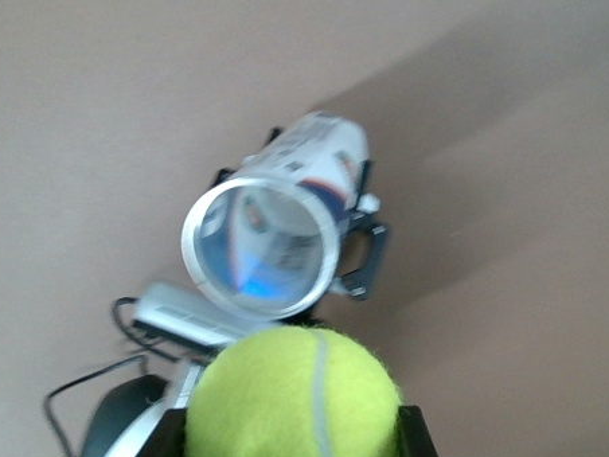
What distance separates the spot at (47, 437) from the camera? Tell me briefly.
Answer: Estimated at 0.648 metres.
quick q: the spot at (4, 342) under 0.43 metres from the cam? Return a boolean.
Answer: False
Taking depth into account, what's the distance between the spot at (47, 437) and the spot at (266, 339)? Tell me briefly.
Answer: Roughly 0.631 metres in a straight line.
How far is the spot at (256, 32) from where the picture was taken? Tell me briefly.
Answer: Around 0.419 metres.
